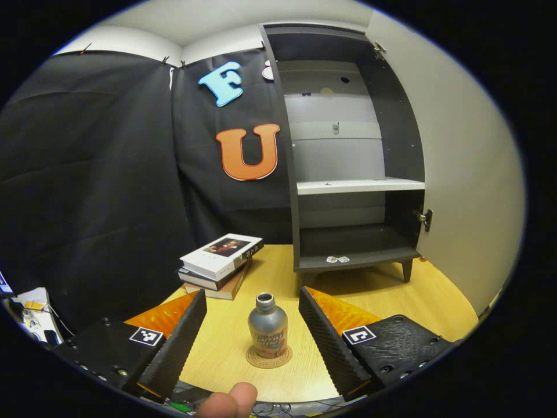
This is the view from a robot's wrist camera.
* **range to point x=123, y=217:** 22 inches
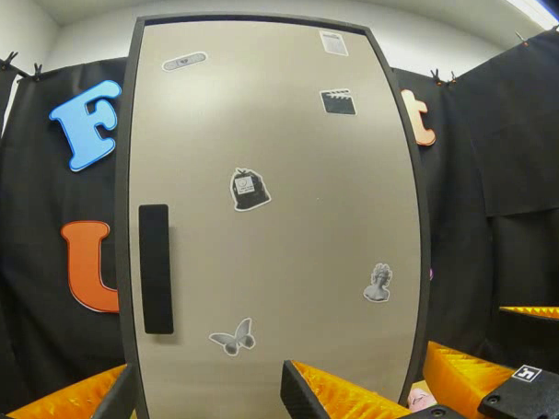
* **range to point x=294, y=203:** 12 inches
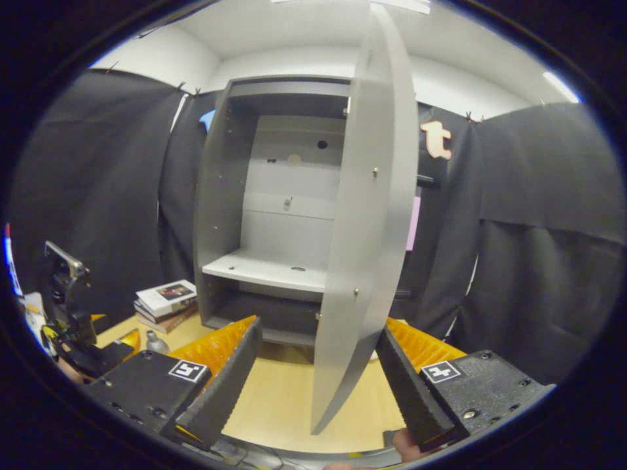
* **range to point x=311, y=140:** 31 inches
